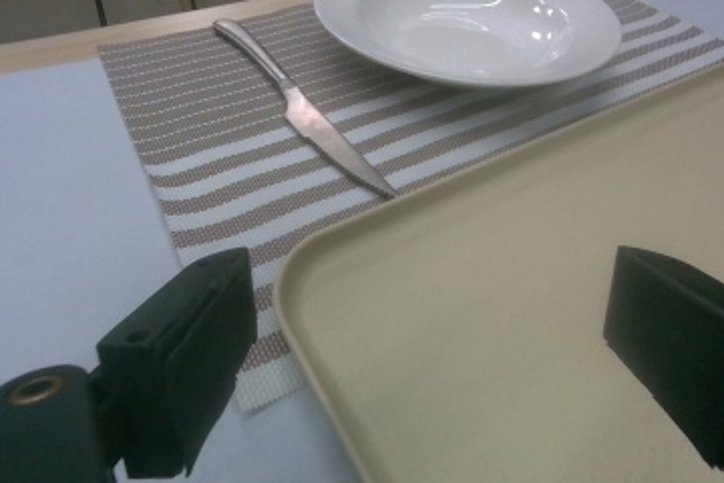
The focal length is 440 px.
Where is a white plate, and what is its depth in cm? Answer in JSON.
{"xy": [467, 43], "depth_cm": 32.8}
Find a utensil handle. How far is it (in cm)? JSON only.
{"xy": [226, 27], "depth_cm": 33.2}
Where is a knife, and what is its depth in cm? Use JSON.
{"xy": [306, 119], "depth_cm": 26.3}
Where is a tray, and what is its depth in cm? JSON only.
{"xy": [439, 298], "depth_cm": 18.8}
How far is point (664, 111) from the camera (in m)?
0.289
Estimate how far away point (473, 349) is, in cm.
17.5
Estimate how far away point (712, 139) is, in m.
0.274
